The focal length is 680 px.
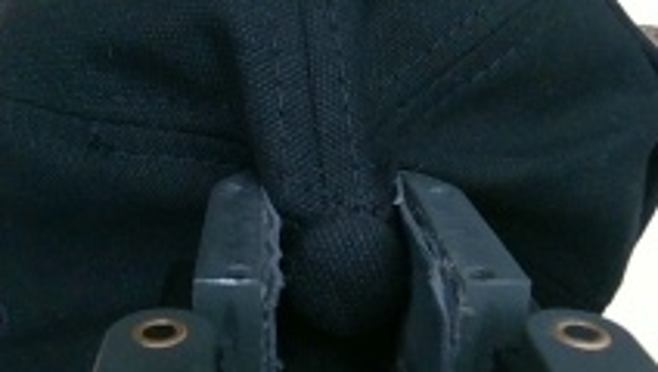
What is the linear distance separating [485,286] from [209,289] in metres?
0.03

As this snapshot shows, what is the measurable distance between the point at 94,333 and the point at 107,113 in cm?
3.9

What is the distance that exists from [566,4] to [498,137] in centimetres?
3.3

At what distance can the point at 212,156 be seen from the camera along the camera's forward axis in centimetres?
10.8

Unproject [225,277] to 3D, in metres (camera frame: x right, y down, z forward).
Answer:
(-0.012, 0.010, 0.075)

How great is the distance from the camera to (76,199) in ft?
0.37

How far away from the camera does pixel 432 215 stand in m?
0.09

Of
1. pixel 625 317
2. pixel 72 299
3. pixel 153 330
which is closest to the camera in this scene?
pixel 153 330

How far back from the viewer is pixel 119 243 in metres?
0.11

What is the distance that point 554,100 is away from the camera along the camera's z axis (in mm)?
125

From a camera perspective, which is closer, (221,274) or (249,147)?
(221,274)

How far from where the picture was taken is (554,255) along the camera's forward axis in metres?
0.13

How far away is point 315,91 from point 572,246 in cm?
6.1

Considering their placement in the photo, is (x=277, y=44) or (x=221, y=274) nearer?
(x=221, y=274)

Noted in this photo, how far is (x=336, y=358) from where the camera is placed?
0.10 m

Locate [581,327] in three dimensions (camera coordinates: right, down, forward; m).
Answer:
(0.027, 0.015, 0.074)

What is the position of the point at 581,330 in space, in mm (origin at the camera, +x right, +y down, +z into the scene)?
(27, 15, 74)

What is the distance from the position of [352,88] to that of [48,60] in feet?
0.18

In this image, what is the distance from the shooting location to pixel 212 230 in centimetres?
8.6

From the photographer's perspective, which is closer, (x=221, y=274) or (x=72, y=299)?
(x=221, y=274)

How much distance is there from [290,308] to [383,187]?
0.02 m

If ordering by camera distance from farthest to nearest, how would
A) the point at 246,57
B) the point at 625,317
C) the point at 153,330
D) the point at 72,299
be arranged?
the point at 625,317 > the point at 72,299 > the point at 246,57 > the point at 153,330

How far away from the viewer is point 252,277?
75 millimetres
